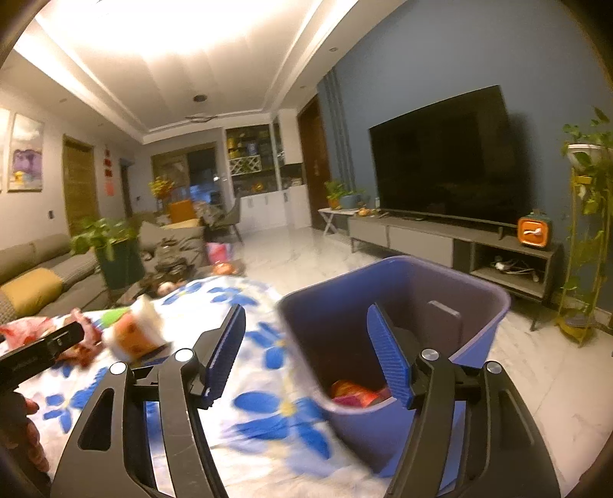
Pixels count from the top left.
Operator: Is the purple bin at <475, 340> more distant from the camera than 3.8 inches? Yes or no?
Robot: Yes.
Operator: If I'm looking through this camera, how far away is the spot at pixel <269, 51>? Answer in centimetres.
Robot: 219.9 centimetres.
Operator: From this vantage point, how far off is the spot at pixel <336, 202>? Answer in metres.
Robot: 2.796 metres.
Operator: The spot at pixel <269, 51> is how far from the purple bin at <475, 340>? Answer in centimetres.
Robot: 337.6 centimetres.
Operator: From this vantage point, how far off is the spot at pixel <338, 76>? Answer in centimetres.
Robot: 245.9 centimetres.
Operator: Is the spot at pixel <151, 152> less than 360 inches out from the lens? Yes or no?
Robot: Yes.
